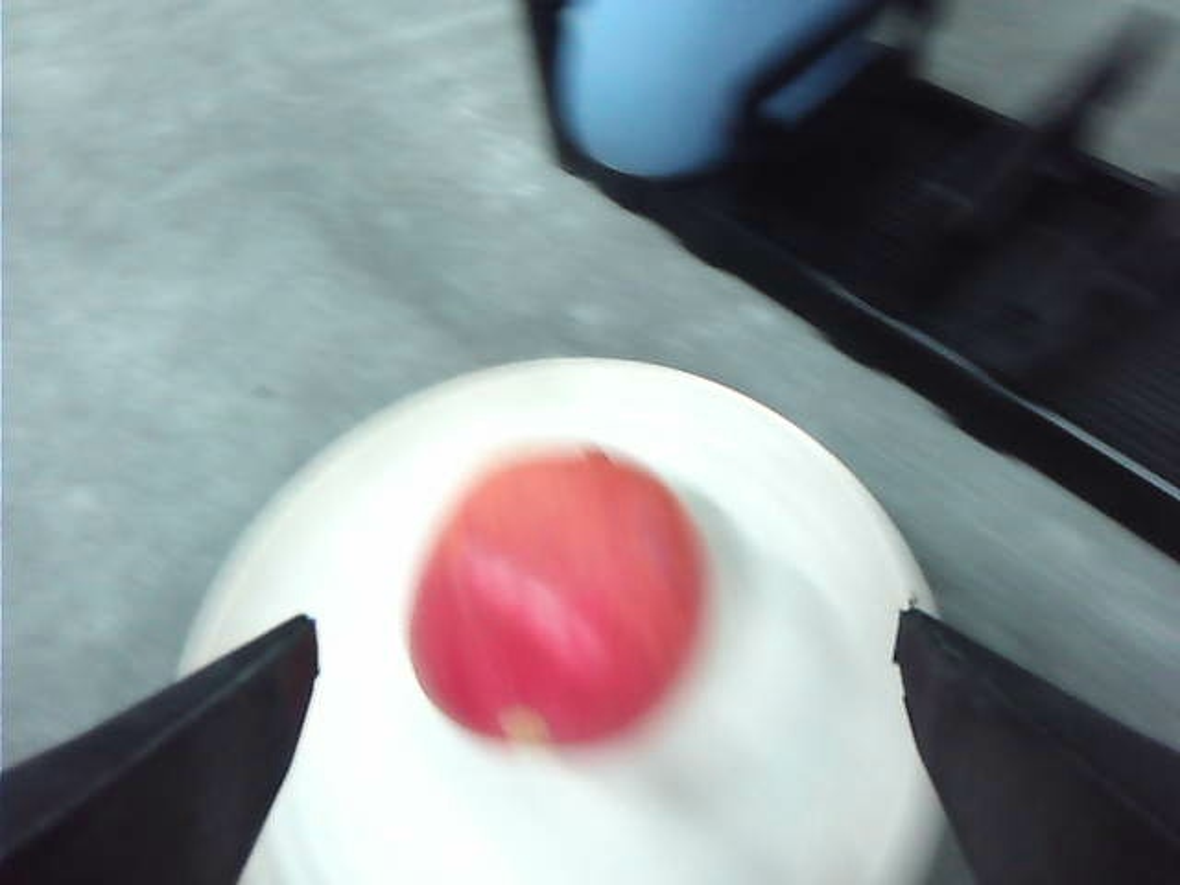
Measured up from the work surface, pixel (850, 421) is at 0.000 m.
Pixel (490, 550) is 0.068 m above the work surface.
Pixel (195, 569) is 0.000 m above the work surface.
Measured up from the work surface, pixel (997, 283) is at 0.015 m.
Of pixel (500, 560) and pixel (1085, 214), pixel (1085, 214) is lower.
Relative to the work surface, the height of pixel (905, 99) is 0.023 m.
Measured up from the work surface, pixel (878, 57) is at 0.034 m.
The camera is 0.242 m above the work surface.
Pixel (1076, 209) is 0.022 m above the work surface.
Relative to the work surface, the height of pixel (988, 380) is 0.025 m.
